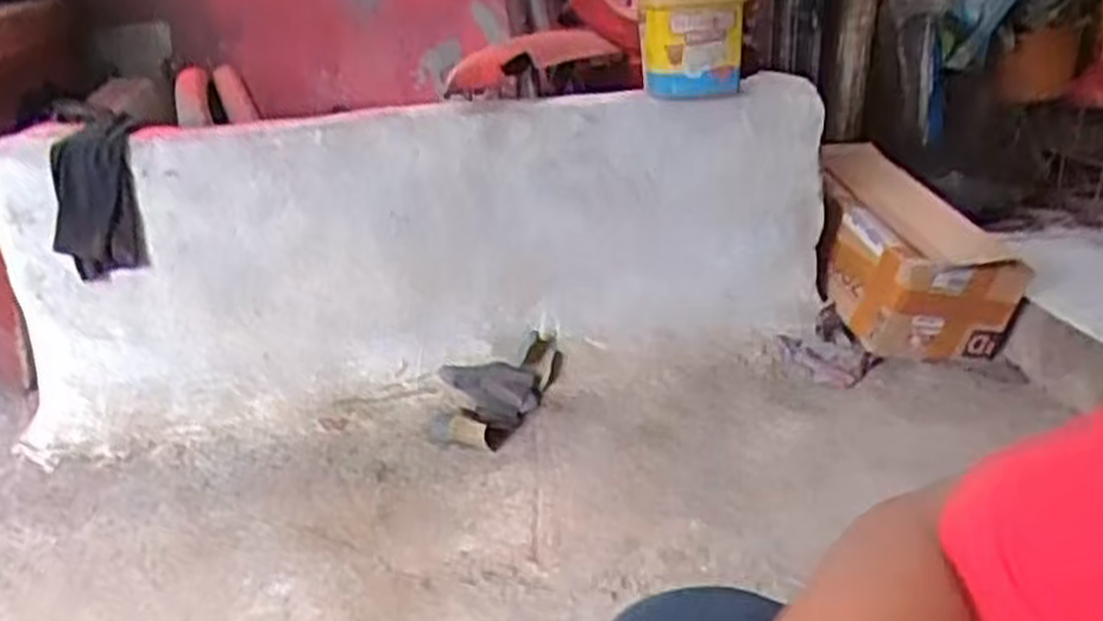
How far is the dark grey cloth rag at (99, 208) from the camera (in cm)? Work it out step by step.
Edge pixels: (94, 120), (101, 278)
Actual span: about 22.8 cm
Apparent span = sqrt((101 - 94)^2 + (278 - 120)^2) = 158 px
Focal length: about 960 px
Depth = focal length * actual span / apparent span = 960 * 22.8 / 158 = 138.5 cm
